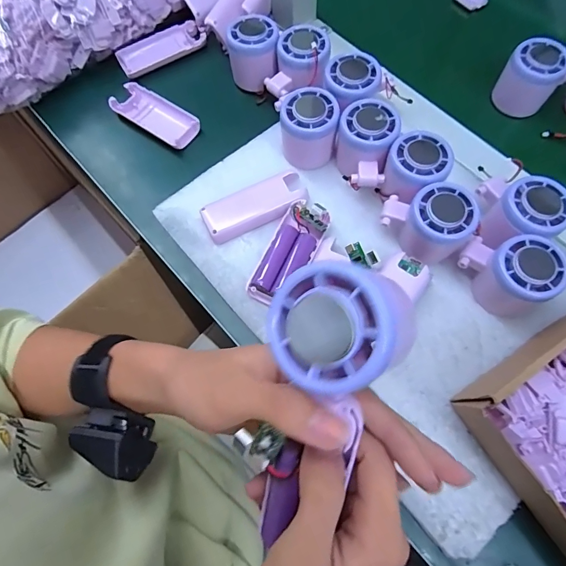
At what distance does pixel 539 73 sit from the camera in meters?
0.39

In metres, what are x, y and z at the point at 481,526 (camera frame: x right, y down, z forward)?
(0.151, 0.186, 0.288)

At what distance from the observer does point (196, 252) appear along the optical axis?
38.5 centimetres

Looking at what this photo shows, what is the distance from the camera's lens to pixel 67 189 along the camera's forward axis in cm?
84.0

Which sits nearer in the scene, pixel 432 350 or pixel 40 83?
pixel 432 350

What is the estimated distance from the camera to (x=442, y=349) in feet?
1.11

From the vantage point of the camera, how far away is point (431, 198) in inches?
12.89

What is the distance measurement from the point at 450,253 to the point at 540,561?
0.25 meters

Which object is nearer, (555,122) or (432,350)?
(432,350)

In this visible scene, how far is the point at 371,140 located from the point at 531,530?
1.123 feet

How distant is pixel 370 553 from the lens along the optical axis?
0.17 m

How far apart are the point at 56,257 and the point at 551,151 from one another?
842 millimetres

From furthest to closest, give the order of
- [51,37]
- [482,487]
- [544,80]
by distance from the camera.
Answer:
[51,37] → [544,80] → [482,487]

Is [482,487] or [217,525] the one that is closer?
[482,487]

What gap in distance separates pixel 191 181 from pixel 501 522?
16.17 inches

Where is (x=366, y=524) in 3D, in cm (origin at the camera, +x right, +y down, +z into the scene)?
(3.9, 11.2, 17.6)

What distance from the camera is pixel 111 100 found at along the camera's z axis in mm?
444

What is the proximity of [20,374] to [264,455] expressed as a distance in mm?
222

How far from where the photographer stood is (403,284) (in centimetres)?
33.6

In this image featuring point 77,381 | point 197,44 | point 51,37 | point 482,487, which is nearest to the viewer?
point 77,381

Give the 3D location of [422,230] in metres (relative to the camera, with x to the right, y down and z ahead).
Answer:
(0.119, -0.044, 0.331)

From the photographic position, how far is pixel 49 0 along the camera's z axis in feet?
1.39

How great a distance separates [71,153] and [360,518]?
462 millimetres
